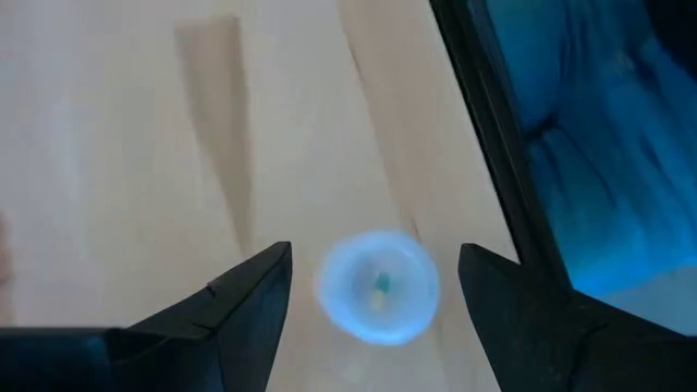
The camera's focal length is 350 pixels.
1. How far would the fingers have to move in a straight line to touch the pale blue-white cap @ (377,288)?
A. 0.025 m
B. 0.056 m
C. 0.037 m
B.
